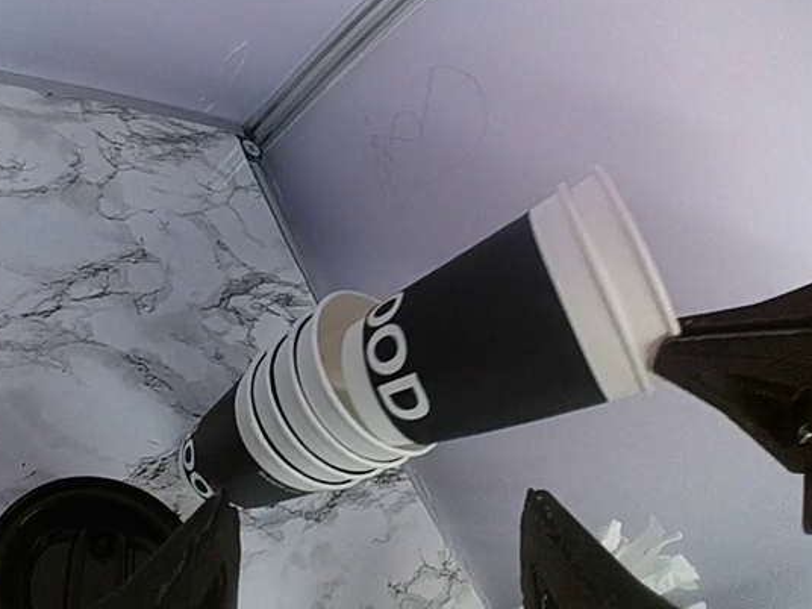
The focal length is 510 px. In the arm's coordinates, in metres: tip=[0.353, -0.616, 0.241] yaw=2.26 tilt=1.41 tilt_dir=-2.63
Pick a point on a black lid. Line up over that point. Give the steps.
Black lid: pixel (67, 544)
Going straight down, the gripper lands at: (68, 602)
Error right in the picture ≈ -0.025 m
Error up in the picture ≈ 0.013 m
Picture right, in the arm's axes = (cos(yaw), sin(yaw)) = (cos(2.26), sin(2.26)) = (-0.636, 0.772)
Picture up, in the arm's axes = (-sin(yaw), cos(yaw)) = (-0.772, -0.636)
Move = error right · picture right + error up · picture up = -0.025 · (-0.636, 0.772) + 0.013 · (-0.772, -0.636) = (0.006, -0.028) m
Target = tip + move = (0.353, -0.616) + (0.006, -0.028) = (0.359, -0.644) m
Distance to move = √(0.006² + (-0.028)²) = 0.029 m
Lined up before moving (within 0.02 m)? 0.029 ≥ 0.02, so no
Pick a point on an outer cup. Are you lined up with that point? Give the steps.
Outer cup: pixel (343, 306)
Going straight down, the gripper lands at: (68, 602)
Error right in the picture ≈ 0.040 m
Error up in the picture ≈ 0.140 m
Picture right, in the arm's axes = (cos(yaw), sin(yaw)) = (cos(2.26), sin(2.26)) = (-0.636, 0.772)
Picture up, in the arm's axes = (-sin(yaw), cos(yaw)) = (-0.772, -0.636)
Move = error right · picture right + error up · picture up = 0.040 · (-0.636, 0.772) + 0.140 · (-0.772, -0.636) = (-0.134, -0.058) m
Target = tip + move = (0.353, -0.616) + (-0.134, -0.058) = (0.219, -0.674) m
Distance to move = √((-0.134)² + (-0.058)²) = 0.146 m
Lined up (within 0.02 m)? 0.146 ≥ 0.02, so no
